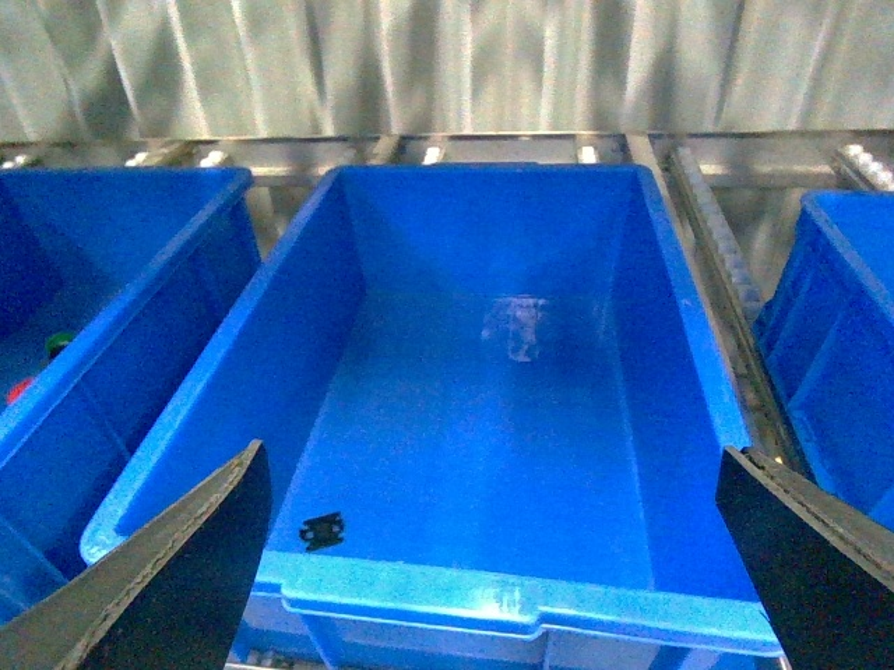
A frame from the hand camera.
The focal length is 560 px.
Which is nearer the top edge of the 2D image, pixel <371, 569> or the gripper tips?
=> the gripper tips
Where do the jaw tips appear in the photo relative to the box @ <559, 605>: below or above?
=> above
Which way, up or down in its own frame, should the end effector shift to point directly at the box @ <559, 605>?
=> down
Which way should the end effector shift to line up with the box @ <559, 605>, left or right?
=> right
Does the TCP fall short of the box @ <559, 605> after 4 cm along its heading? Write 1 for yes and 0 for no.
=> 1
